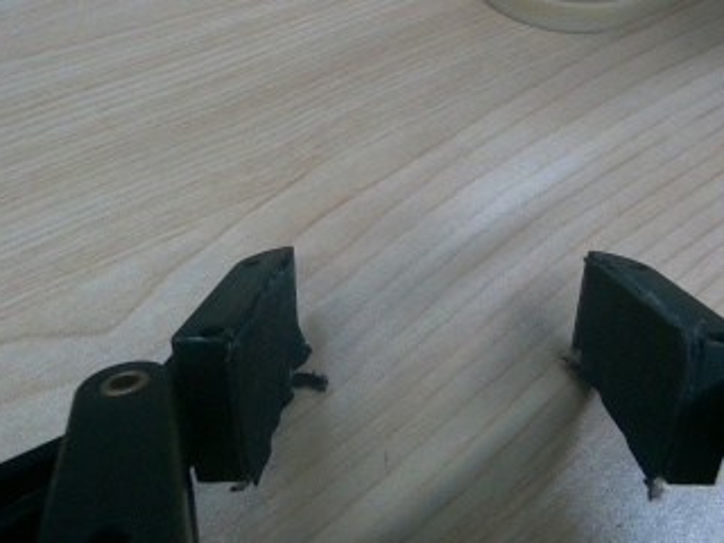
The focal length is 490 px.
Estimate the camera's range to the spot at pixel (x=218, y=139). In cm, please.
Maybe 13.8 centimetres.
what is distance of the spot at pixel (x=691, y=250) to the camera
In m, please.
Approximately 0.115 metres.
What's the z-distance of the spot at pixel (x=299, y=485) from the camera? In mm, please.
Its depth is about 94 millimetres.
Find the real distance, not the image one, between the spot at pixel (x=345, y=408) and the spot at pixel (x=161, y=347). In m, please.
~0.042 metres
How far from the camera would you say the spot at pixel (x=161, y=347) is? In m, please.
That's 0.109 metres.
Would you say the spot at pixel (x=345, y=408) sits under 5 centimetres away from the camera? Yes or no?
no
